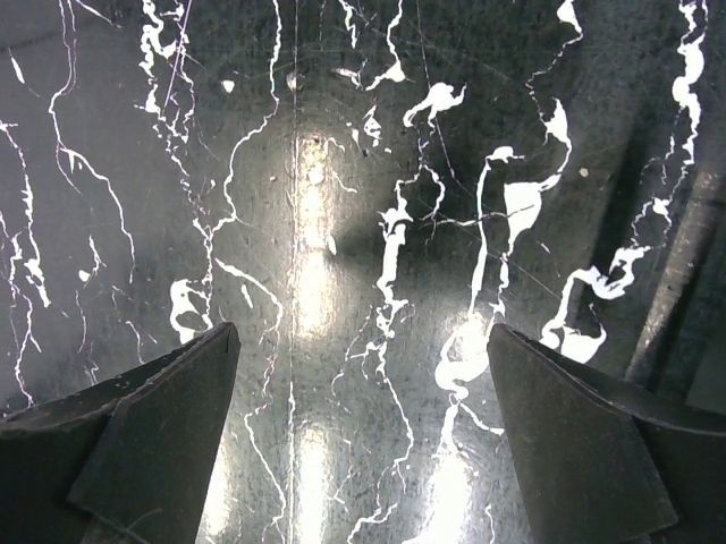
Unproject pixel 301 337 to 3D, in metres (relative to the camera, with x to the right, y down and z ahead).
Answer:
(-0.030, 0.028, 0.204)

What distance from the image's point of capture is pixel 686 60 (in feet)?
0.45

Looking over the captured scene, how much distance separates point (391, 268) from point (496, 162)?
0.187 ft

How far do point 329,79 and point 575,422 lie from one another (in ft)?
0.46

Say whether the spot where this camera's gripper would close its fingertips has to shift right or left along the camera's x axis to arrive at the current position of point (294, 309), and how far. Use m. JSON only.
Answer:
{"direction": "left", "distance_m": 0.031}

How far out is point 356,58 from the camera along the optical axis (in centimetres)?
15.9

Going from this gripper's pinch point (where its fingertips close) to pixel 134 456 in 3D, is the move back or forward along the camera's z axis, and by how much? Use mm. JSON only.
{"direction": "back", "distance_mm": 67}

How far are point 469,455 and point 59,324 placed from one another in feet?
0.73

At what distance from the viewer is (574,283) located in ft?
0.55

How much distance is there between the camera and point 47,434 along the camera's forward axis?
0.201ft

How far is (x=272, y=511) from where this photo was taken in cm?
24.6

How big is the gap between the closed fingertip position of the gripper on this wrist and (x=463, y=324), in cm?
5.3

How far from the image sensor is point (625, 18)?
137 millimetres

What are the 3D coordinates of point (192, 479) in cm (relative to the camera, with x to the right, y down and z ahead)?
(-4.3, 5.0, 10.9)

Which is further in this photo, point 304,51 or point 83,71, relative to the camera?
point 83,71

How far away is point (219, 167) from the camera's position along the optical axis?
186 millimetres

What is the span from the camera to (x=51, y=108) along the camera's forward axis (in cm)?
19.6

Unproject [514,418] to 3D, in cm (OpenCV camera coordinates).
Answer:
(4.1, 4.0, 12.4)

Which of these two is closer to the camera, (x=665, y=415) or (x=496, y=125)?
(x=665, y=415)

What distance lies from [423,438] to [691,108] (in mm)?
164

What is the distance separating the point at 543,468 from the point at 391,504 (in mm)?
143

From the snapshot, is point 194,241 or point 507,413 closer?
point 507,413

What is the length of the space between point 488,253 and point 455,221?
18 mm

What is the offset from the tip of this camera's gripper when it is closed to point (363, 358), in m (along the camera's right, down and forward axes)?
(0.000, 0.017, 0.050)

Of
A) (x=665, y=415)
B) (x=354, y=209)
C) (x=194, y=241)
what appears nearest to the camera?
(x=665, y=415)

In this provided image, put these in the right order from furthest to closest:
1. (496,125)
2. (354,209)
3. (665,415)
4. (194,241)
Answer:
1. (194,241)
2. (354,209)
3. (496,125)
4. (665,415)

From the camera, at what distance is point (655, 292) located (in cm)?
16.1
